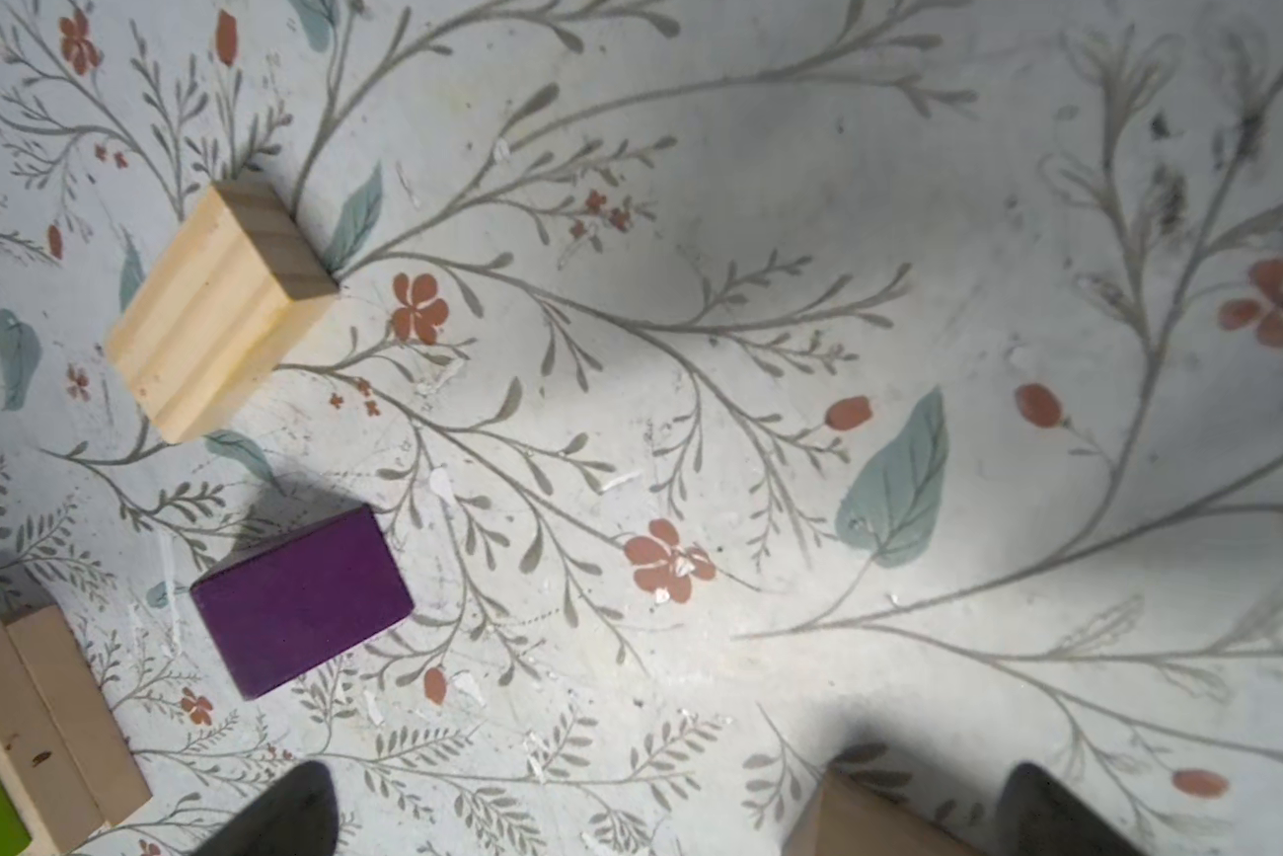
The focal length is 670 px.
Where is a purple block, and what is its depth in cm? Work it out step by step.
Pixel: (291, 601)
Edges: (274, 540), (332, 656)
Size in the image = √((332 - 274)² + (656 - 540)²) = 130 px
Actual size ≈ 3.0 cm
Depth = focal length × actual size / size in the image = 670 × 3.0 / 130 = 15.5 cm
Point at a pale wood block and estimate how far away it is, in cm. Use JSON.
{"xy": [238, 289], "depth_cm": 14.5}
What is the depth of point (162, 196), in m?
0.164
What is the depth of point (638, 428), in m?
0.138
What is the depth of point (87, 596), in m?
0.223
